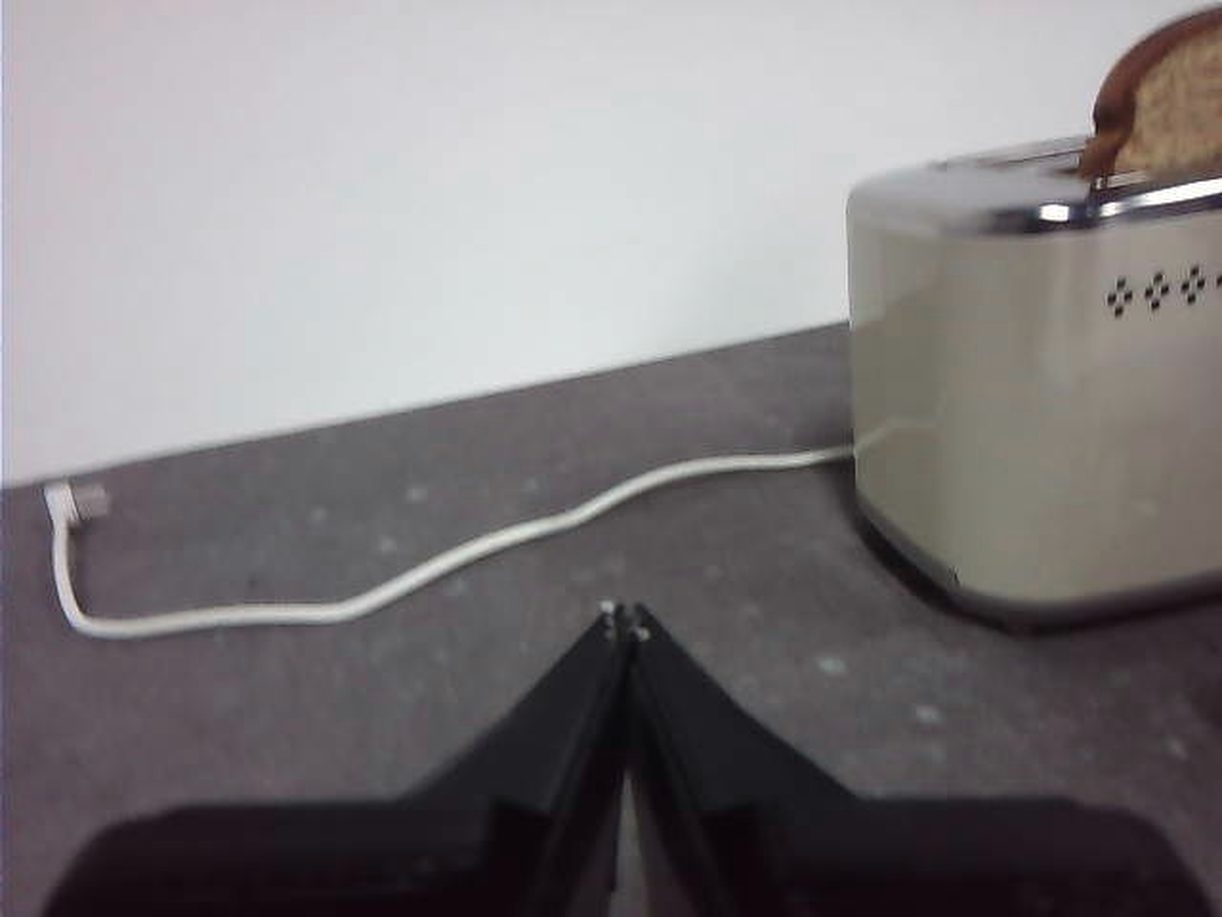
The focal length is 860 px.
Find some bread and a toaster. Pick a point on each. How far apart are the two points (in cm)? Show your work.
Bread: at (1159, 96), depth ~ 30.5 cm
Toaster: at (1037, 304), depth ~ 30.2 cm
Gap in the image plane ~ 8.6 cm
Depth gap = 30.5 - 30.2 = 0.3 cm
Distance = sqrt(gap in the image plane**2 + depth gap**2) = sqrt(8.6**2 + 0.3**2) = 8.6 cm
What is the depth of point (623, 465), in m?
0.593
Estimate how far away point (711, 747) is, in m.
0.088
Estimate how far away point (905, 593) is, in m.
0.408
